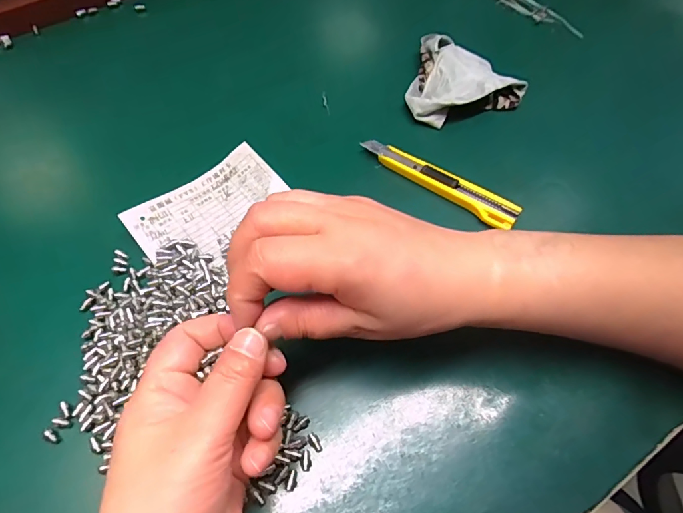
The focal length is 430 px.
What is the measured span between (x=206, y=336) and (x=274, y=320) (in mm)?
40

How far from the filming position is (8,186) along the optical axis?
14.20 inches

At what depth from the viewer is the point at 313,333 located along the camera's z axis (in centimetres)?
20.2

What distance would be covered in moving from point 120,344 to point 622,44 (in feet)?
2.307

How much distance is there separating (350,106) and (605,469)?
31.5 cm

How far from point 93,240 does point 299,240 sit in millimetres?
230

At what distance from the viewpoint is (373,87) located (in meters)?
0.391

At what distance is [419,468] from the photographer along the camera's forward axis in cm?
22.9

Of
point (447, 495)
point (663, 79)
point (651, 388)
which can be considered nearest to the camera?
point (447, 495)

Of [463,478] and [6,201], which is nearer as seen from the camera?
[463,478]

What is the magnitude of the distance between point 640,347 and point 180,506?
23.7 centimetres

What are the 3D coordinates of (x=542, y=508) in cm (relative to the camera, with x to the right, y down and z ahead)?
(10.3, 12.9, 21.8)

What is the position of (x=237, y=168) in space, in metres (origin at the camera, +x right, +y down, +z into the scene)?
(-0.080, -0.068, 0.330)

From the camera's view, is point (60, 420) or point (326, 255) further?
point (60, 420)

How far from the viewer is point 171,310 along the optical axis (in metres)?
0.273

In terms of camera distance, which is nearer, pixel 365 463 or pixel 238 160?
pixel 365 463

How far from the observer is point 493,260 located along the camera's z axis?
0.205 metres

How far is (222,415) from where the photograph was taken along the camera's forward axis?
17.4cm

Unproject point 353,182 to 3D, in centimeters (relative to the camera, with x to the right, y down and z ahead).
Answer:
(1.0, -6.0, 34.9)

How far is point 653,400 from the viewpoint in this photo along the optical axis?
245 mm

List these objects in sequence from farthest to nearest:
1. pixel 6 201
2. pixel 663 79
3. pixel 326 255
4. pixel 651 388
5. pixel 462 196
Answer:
pixel 663 79
pixel 6 201
pixel 462 196
pixel 651 388
pixel 326 255

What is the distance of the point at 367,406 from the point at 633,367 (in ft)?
0.522

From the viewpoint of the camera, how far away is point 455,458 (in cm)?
23.1
